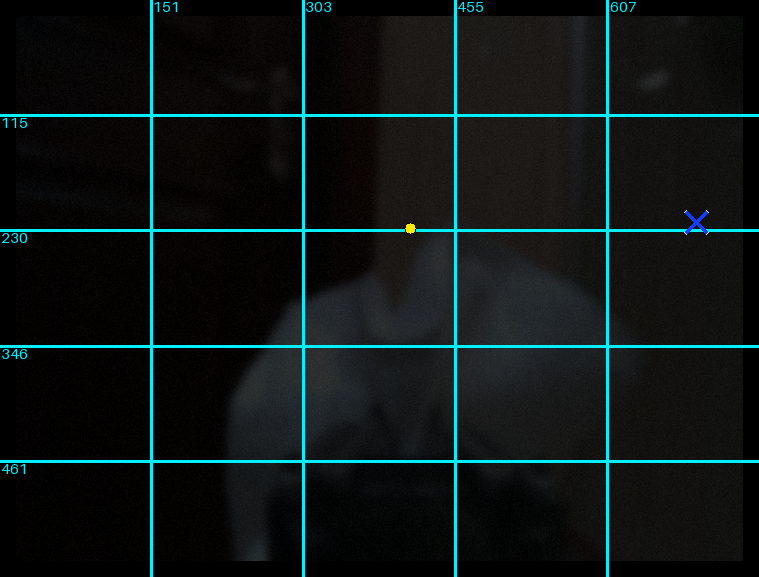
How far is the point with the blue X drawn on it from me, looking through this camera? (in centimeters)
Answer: Roughly 117.6 cm from the viewpoint.
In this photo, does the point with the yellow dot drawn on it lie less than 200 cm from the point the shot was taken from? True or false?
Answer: True.
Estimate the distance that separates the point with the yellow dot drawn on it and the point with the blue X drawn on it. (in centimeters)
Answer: Estimated: 109.1 cm.
